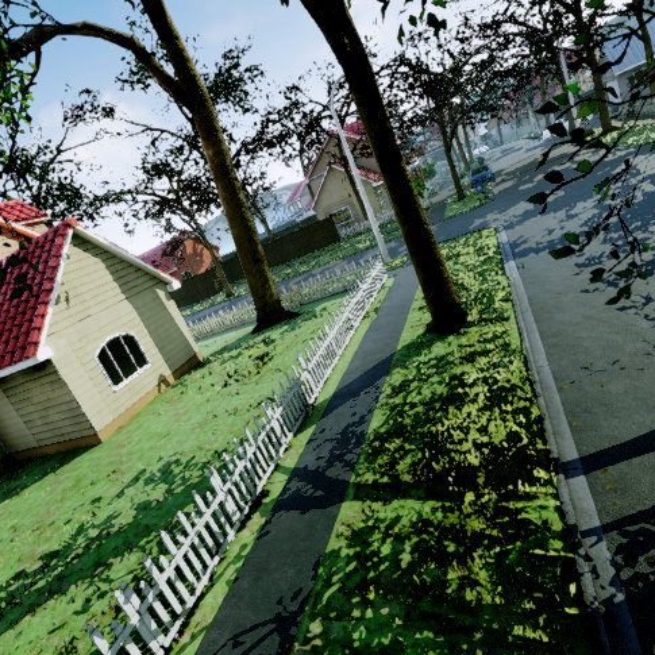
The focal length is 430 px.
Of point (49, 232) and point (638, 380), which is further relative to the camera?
point (49, 232)

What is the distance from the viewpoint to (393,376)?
967 cm

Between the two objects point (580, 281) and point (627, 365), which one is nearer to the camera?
point (627, 365)

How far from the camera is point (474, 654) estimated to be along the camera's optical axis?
3882mm

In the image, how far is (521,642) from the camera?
3.88 m

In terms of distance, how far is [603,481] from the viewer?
526cm

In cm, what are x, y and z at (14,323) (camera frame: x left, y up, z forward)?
(975, 13, 1266)

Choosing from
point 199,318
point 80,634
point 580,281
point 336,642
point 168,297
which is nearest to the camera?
point 336,642

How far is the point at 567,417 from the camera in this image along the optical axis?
21.4 ft

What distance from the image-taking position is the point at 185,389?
1444 centimetres

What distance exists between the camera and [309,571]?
209 inches

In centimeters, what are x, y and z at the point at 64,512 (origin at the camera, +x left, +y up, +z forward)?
(604, -424, 925)

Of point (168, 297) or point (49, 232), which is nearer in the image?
point (49, 232)

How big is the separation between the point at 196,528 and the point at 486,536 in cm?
373

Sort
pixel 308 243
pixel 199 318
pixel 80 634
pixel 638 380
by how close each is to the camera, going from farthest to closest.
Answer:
pixel 308 243 → pixel 199 318 → pixel 638 380 → pixel 80 634

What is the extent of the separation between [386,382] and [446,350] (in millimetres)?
1614

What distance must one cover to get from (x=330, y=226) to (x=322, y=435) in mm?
32133

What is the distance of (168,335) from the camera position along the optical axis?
1651 cm

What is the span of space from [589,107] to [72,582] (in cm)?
921

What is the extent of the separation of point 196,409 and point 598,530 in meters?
10.0

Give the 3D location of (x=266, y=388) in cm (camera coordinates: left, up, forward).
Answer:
(170, -168, 1171)

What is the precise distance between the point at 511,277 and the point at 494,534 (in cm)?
945

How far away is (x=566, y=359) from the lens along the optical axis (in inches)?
313
